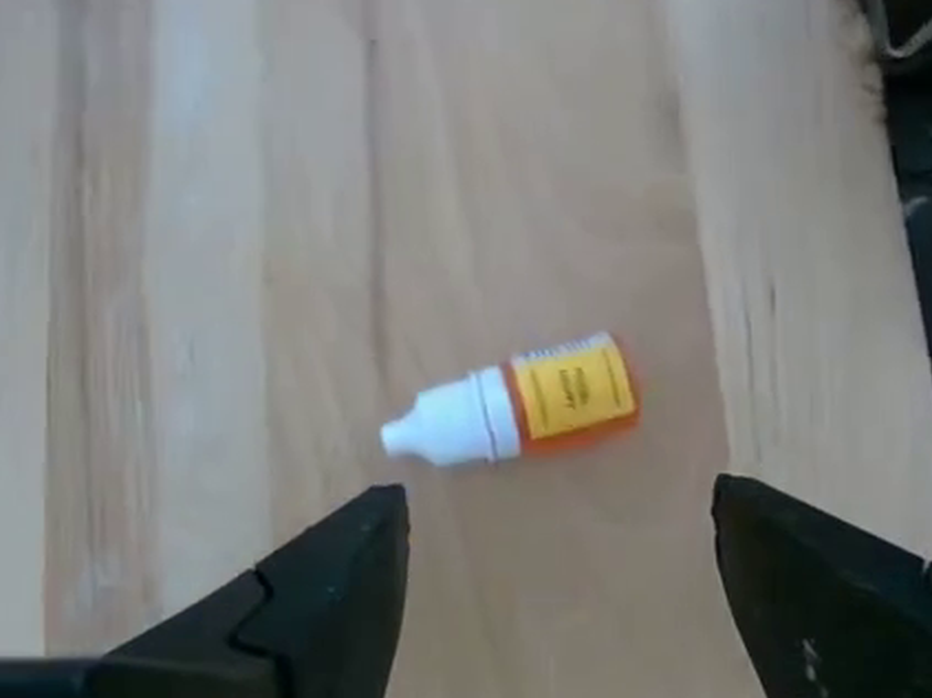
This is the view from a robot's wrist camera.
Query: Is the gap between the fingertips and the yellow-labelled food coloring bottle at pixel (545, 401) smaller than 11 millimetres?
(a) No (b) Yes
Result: (a)
